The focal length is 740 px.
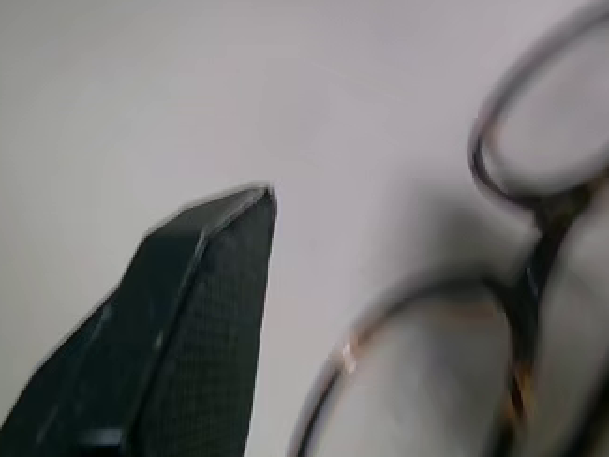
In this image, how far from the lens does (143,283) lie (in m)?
0.072

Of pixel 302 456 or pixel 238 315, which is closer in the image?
pixel 238 315

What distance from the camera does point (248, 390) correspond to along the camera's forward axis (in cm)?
9.0

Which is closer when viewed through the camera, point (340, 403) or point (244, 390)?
point (244, 390)

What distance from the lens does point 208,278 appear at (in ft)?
0.247

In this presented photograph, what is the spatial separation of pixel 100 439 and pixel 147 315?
0.012m

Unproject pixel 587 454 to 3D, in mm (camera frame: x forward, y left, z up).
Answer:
(111, -43, -34)

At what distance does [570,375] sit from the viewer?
0.387 feet

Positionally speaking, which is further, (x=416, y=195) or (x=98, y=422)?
(x=416, y=195)

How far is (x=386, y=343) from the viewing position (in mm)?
136

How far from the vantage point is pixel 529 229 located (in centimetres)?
13.2

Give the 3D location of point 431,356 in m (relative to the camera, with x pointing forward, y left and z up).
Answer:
(0.131, -0.023, -0.023)

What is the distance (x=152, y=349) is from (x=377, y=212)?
0.288ft

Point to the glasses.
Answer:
(566, 317)

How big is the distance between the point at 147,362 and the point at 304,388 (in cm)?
7.8

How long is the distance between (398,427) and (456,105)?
2.56 inches

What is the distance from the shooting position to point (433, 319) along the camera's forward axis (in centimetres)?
13.4

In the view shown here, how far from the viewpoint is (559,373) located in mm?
119
